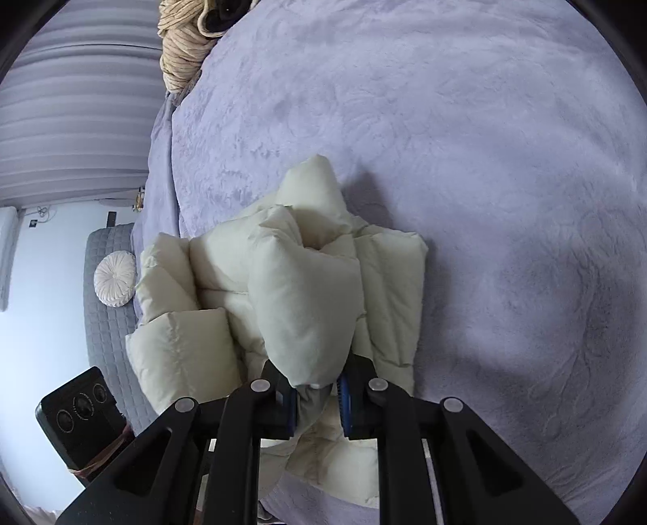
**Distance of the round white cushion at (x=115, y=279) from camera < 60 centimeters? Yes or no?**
No.

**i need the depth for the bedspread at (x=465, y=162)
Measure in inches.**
4 inches.

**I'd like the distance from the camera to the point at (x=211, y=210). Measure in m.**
0.36 meters.

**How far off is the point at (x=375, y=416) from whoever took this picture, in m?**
0.07 meters.

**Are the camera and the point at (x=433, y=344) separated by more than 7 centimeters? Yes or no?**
Yes.

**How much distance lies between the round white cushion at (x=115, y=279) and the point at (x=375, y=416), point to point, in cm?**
183 centimeters.

